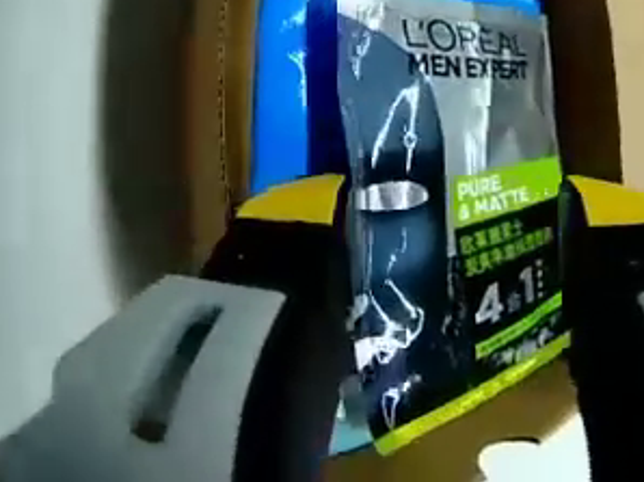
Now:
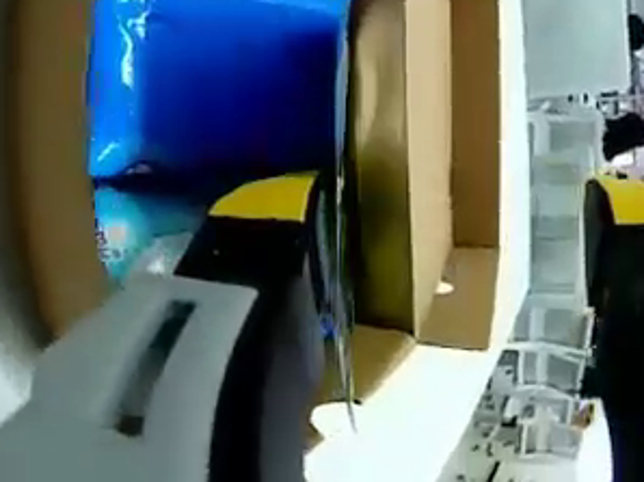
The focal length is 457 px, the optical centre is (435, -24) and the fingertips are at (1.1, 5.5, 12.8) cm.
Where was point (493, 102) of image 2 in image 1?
out of view
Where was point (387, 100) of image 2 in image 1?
[599, 111]
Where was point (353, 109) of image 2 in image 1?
[563, 124]
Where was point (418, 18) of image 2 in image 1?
[622, 19]
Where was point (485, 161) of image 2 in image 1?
out of view
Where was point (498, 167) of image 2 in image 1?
out of view
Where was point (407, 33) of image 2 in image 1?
[612, 36]
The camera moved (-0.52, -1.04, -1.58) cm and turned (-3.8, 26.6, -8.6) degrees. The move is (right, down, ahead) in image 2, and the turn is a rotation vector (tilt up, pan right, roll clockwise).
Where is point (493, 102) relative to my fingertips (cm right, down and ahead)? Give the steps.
Same point in image 1: out of view, so can't triangulate
Depth ≈ 35.5 cm
Right of the camera ≈ 4.7 cm
Down from the camera ≈ 10.1 cm
Offset = (right, down, depth) - fingertips = (4.7, 10.1, 35.5) - (1.1, 5.5, 12.8) = (3.6, 4.6, 22.7) cm
Between the fingers? no
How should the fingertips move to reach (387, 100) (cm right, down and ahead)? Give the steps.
Same point in image 1: (599, 111)
Lens distortion: too large to triangulate
Depth ≈ 21.7 cm
Right of the camera ≈ -2.3 cm
Down from the camera ≈ 6.1 cm
Offset = (right, down, depth) - fingertips = (-2.3, 6.1, 21.7) - (1.1, 5.5, 12.8) = (-3.4, 0.6, 8.9) cm
Between the fingers? no
